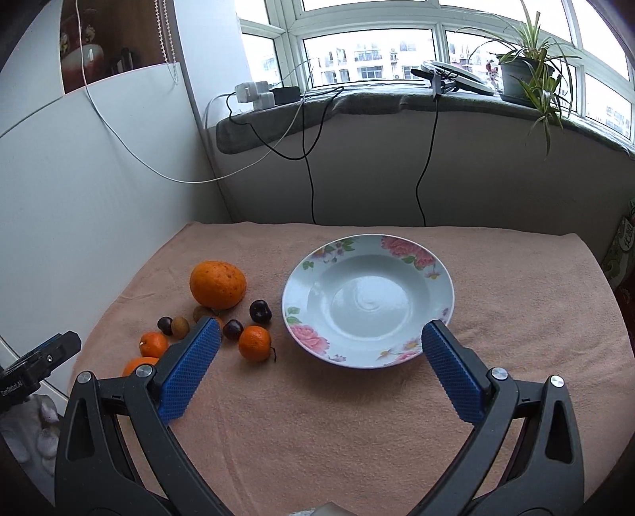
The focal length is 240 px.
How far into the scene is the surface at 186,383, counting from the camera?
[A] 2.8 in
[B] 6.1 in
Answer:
[A]
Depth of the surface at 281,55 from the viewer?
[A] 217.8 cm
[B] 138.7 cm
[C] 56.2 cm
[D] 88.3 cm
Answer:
[D]
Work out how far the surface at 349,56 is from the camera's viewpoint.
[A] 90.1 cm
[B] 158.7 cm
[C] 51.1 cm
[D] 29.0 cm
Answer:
[A]
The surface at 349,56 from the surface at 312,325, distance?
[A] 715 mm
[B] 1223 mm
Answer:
[B]
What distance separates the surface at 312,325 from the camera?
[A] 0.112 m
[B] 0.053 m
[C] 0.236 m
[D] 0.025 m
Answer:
[C]
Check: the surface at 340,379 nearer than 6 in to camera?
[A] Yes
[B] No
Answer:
[B]
